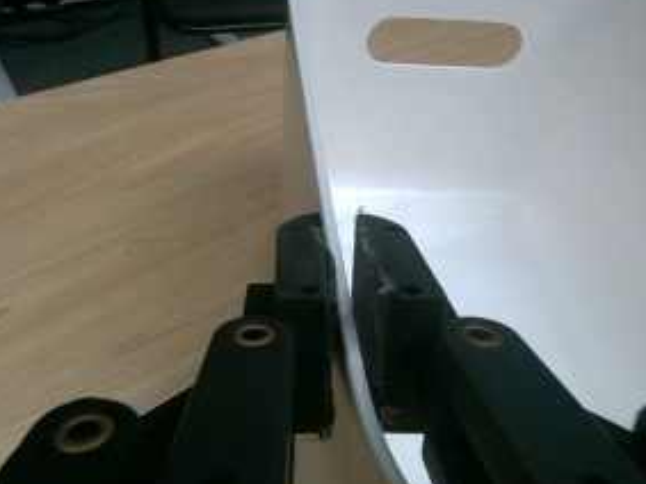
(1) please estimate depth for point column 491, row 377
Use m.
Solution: 0.064 metres
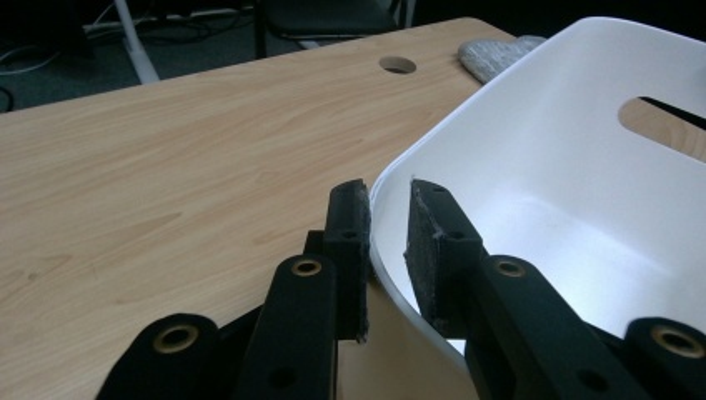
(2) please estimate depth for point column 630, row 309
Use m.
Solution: 0.233 metres
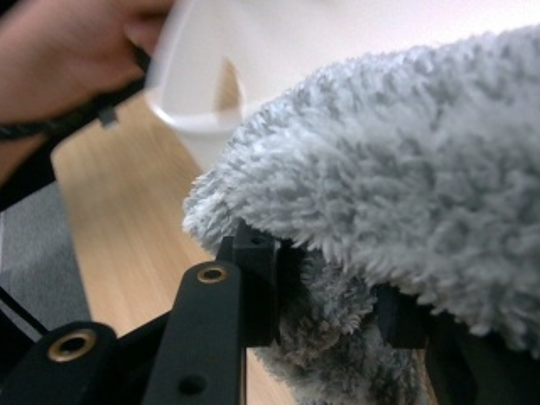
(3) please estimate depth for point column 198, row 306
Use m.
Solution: 0.065 metres
